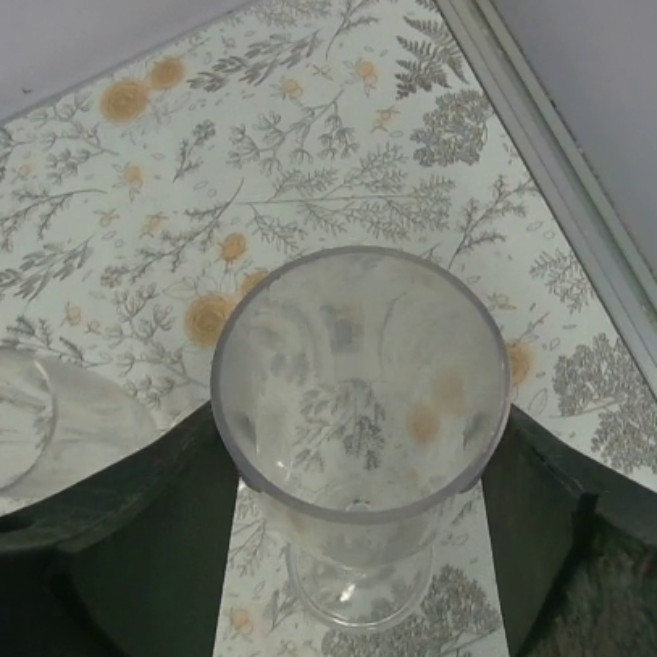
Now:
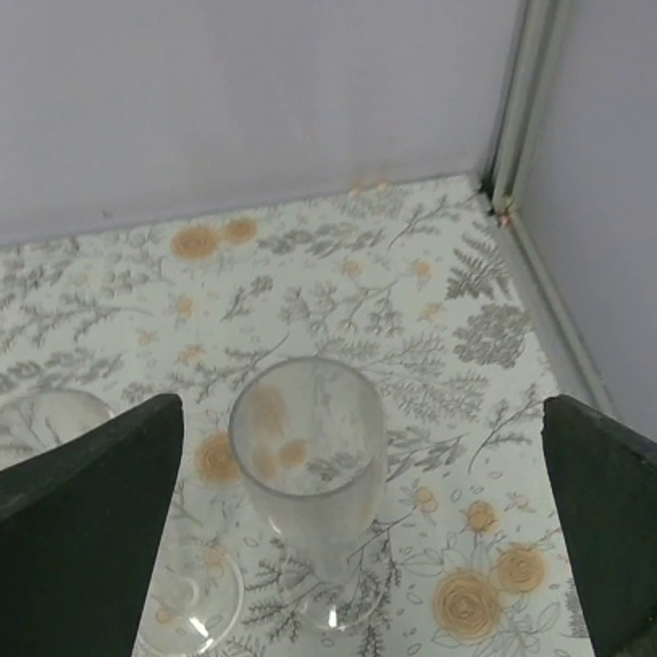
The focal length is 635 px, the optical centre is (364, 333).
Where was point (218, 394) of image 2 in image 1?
[190, 258]
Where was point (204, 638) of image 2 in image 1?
hidden
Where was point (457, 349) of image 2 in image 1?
[417, 154]
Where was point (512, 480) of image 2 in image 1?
[490, 281]
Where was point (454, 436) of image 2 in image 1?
[426, 249]
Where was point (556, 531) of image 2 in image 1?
[538, 323]
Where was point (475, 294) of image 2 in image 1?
[428, 86]
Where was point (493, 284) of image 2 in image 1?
[446, 69]
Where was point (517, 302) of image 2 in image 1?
[474, 84]
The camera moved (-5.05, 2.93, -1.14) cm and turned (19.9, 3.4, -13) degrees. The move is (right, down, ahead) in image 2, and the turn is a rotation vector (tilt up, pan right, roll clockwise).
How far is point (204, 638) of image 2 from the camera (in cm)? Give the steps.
In image 1: hidden, so can't triangulate
Depth ≈ 36.7 cm
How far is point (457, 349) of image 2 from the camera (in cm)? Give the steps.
In image 1: (417, 154)
Lens distortion: small
Without the rotation = (417, 154) rotated by (-19.9, -3.4, 13) degrees = (391, 389)
Parallax in x = 391 - 457 = -66 px
Pixels from centre = 391 - 364 = 27 px
Depth = (focal length · move right - pixels from centre · move ahead) / parallax = (635 · (-5.05) - 27 · (-1.14)) / (-66) = (-3206.75 - (-30.78)) / (-66) = -3175.97 / (-66) = 48.1 cm
